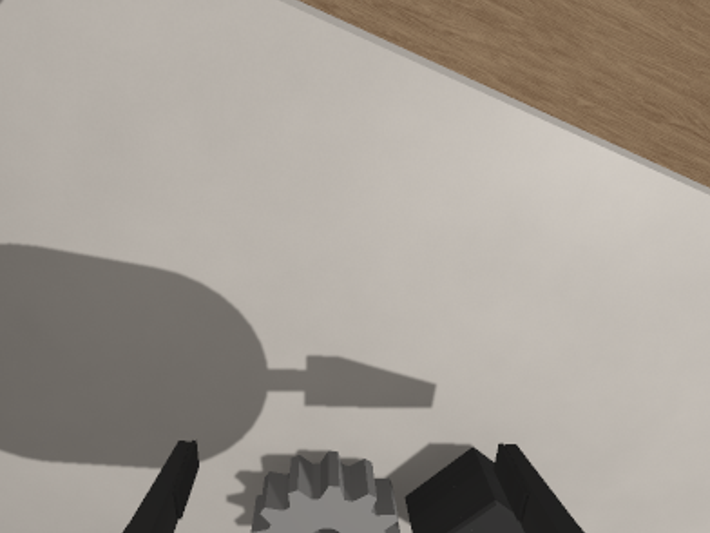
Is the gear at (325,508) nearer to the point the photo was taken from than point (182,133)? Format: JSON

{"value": false}

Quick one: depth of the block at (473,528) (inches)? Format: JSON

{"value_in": 6.0}

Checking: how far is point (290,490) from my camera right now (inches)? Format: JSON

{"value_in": 6.1}

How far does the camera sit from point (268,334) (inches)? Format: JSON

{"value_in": 5.7}

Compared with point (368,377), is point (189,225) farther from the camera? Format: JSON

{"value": false}

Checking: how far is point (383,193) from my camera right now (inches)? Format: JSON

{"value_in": 5.1}

